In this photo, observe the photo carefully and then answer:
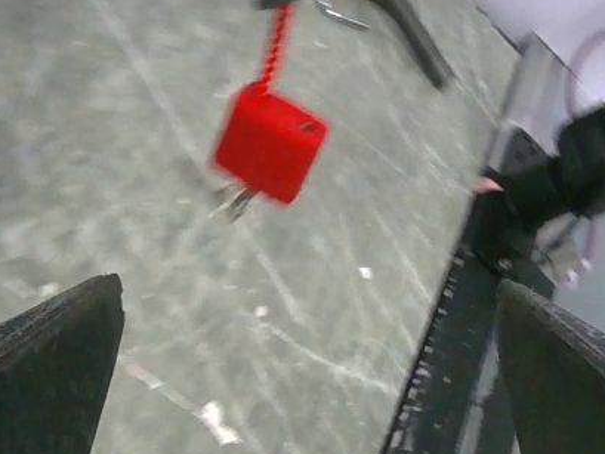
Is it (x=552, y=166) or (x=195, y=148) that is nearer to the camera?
(x=195, y=148)

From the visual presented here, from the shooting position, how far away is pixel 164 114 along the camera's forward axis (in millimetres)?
469

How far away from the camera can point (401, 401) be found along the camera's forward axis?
1.643 ft

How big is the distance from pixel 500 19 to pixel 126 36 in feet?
1.79

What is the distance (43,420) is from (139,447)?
0.29 meters

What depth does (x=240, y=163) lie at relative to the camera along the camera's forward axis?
22.1cm

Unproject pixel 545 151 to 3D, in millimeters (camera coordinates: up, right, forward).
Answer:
(89, 287, 738)

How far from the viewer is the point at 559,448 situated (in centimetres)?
10.5

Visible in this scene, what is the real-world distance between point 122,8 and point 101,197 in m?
0.16

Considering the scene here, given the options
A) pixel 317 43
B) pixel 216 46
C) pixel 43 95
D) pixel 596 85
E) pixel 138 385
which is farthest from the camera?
pixel 596 85

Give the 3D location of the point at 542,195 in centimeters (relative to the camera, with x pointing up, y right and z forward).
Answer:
(3.1, 23.5, 61.4)

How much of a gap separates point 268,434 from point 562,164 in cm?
37.0

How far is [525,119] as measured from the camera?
2.430 feet

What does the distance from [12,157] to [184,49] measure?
16.3 centimetres

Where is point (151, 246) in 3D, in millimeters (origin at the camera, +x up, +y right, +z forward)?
(-12, -99, 428)

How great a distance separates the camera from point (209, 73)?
0.50 meters

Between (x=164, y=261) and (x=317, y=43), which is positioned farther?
(x=317, y=43)

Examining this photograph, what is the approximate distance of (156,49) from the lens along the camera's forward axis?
48.4 cm

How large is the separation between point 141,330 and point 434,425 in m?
0.25

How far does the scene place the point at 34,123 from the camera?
0.41 metres

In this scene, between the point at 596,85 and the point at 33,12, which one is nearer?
the point at 33,12

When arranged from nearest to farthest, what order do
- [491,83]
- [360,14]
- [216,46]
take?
[216,46] < [360,14] < [491,83]

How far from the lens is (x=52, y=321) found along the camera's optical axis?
116mm
